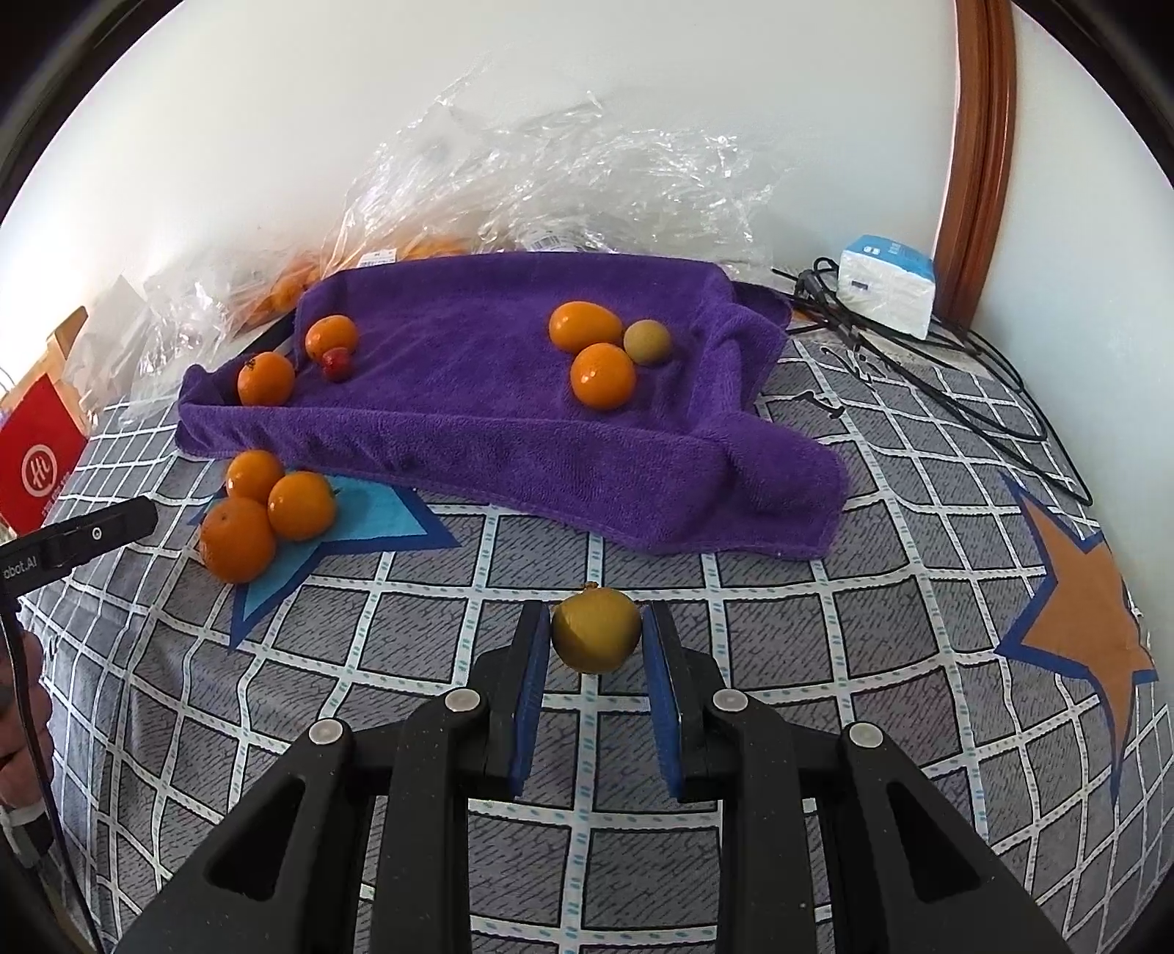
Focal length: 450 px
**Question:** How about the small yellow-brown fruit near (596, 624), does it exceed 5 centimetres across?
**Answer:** no

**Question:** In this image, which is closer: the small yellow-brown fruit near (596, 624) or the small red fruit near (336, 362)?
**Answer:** the small yellow-brown fruit

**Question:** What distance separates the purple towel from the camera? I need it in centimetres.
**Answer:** roughly 23.2 centimetres

